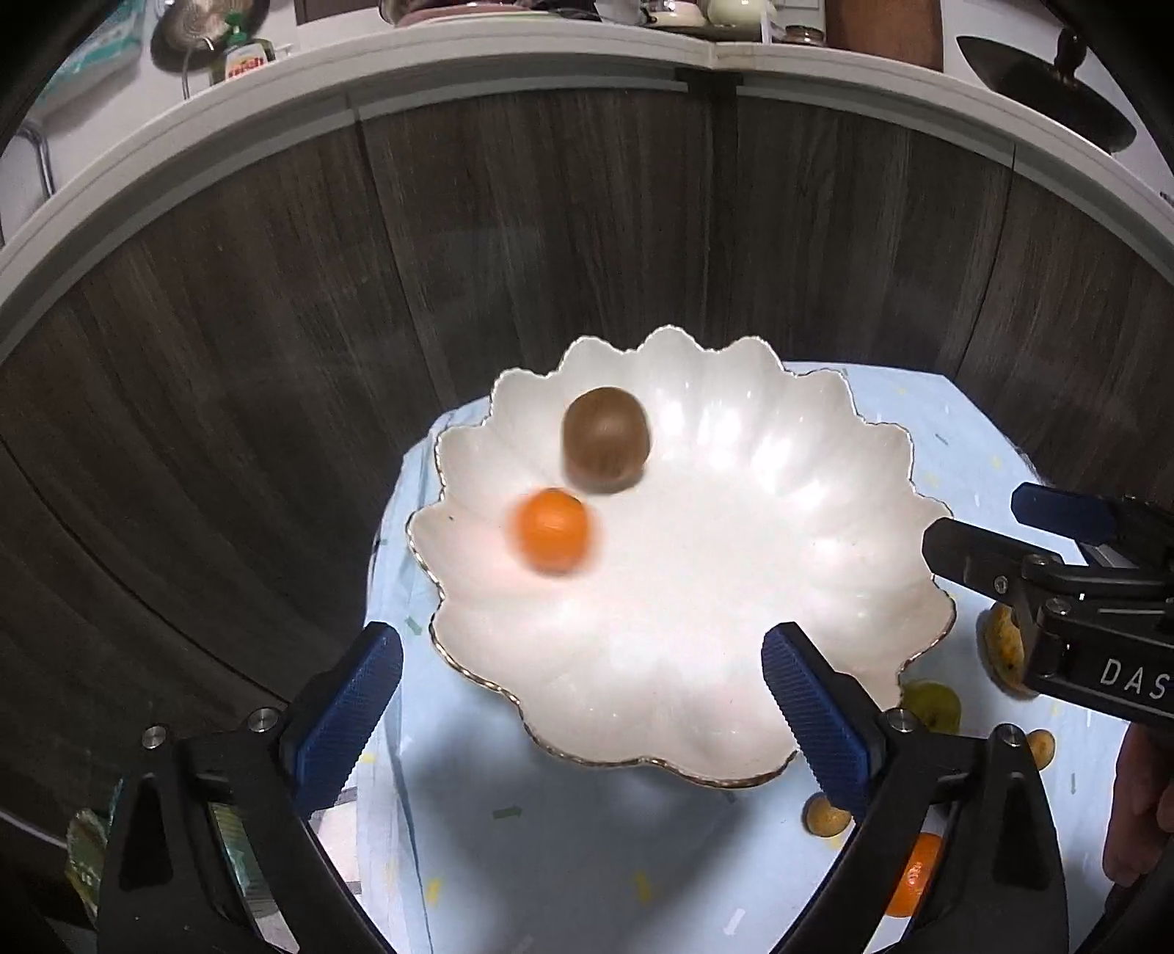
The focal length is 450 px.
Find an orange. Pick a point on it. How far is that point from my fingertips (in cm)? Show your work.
Where the fingertips would meet: pixel (580, 617), depth: about 13.1 cm
Orange: pixel (552, 521), depth: about 23.3 cm
Forward = object depth - fingertip depth = 23.3 - 13.1 = 10.2 cm
Right of the fingertips: about -1.5 cm
Down from the fingertips: about -2.4 cm
Total distance = sqrt(forward^2 + right^2 + down^2) = sqrt(10.2^2 + (-1.5)^2 + (-2.4)^2) = 10.6 cm
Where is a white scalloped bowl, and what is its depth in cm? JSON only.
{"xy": [772, 508], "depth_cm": 27.4}
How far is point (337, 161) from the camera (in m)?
0.233
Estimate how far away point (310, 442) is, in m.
0.360
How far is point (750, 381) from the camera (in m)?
0.292
